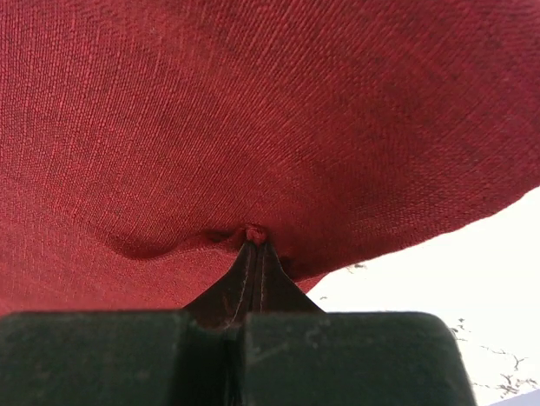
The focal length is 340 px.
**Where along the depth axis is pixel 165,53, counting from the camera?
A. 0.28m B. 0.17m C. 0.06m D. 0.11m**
D. 0.11m

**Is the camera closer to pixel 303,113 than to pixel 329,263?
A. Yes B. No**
A. Yes

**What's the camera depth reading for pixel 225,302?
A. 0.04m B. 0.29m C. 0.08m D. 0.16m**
C. 0.08m

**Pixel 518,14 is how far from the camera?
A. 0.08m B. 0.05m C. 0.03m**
A. 0.08m

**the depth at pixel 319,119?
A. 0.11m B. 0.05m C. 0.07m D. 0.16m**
A. 0.11m

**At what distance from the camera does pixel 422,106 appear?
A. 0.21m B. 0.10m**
B. 0.10m

